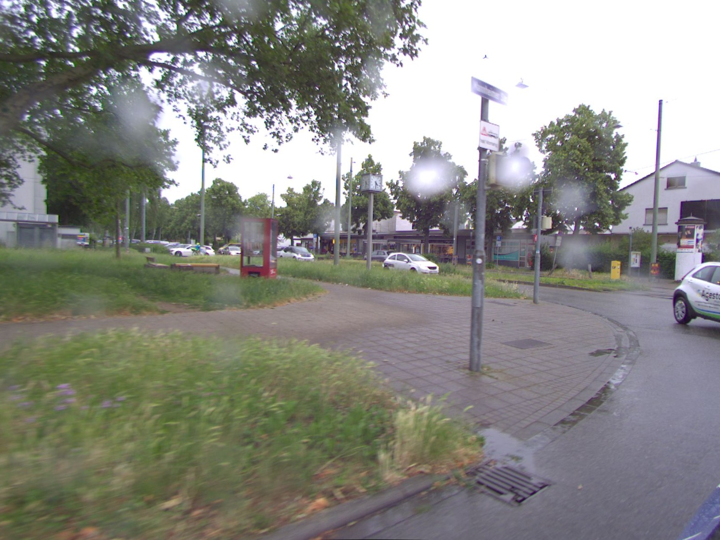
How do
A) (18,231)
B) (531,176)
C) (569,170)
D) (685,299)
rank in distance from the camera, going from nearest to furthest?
(685,299) < (569,170) < (531,176) < (18,231)

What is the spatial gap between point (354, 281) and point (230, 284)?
21.1 ft

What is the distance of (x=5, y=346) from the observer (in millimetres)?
5150

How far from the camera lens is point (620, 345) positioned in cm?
790

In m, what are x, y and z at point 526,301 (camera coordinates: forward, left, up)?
(14.32, -5.41, -0.97)

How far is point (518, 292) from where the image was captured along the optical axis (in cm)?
1632

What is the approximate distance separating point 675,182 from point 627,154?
470 inches

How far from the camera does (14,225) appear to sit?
1479 inches

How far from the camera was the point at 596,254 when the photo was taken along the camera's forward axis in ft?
122

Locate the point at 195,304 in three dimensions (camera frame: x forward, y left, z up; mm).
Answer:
(9739, 3528, -725)

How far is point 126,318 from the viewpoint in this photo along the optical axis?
26.4ft

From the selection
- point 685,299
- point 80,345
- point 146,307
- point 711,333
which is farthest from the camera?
point 685,299

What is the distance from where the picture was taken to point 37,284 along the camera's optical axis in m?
8.65

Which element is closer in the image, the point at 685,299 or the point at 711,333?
the point at 711,333

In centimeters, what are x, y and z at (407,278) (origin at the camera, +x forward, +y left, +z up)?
(1593, -170, -28)

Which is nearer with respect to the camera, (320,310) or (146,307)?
(146,307)

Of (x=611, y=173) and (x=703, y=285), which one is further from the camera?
(x=611, y=173)

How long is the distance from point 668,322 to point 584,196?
23.4 meters

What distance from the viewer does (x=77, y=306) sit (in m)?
8.08

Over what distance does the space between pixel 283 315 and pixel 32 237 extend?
1550 inches

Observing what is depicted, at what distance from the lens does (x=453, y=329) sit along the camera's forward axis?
28.3ft

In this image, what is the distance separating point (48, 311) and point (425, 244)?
42312 millimetres

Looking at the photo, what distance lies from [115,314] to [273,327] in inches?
118
